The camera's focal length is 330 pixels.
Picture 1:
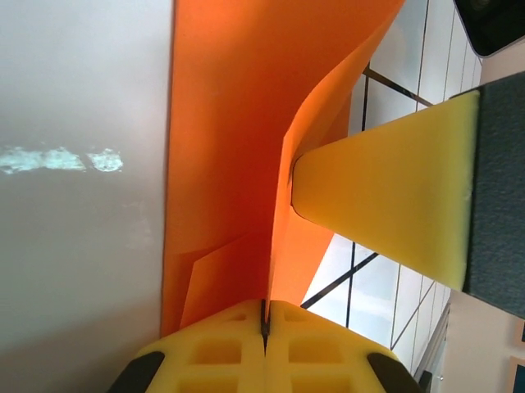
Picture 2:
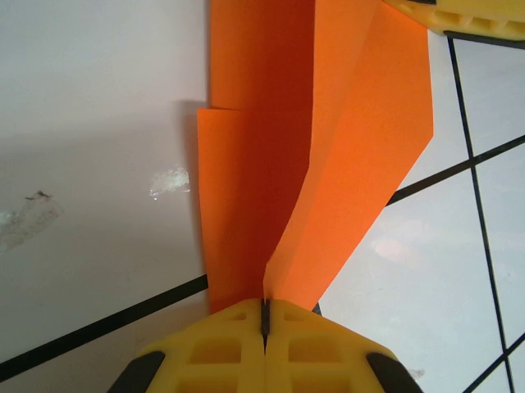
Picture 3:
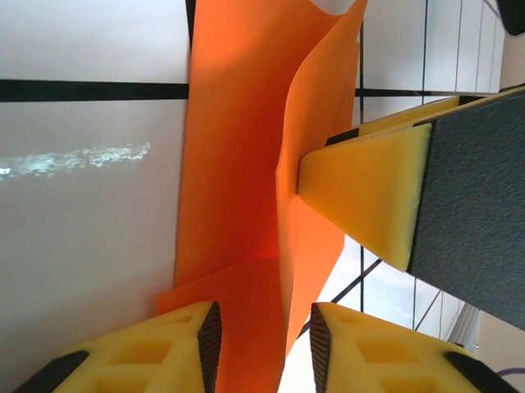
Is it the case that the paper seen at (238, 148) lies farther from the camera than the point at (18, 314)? Yes.
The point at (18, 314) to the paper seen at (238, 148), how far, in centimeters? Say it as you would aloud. Seven centimetres.
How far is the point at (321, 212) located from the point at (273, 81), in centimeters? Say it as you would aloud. Five centimetres.
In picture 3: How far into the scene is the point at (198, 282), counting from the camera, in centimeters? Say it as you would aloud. Nine centimetres.
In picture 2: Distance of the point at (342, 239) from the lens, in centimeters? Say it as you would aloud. Eleven centimetres.
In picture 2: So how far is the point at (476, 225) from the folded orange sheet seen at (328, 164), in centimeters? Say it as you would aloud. Nine centimetres.
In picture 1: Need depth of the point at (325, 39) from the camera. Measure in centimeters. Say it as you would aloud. Eleven centimetres.
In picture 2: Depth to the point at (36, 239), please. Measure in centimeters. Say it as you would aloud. Seven centimetres.
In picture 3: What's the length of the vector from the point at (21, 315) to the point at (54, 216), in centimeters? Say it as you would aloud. Two centimetres.
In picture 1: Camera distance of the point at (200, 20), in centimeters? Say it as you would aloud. Seven centimetres.
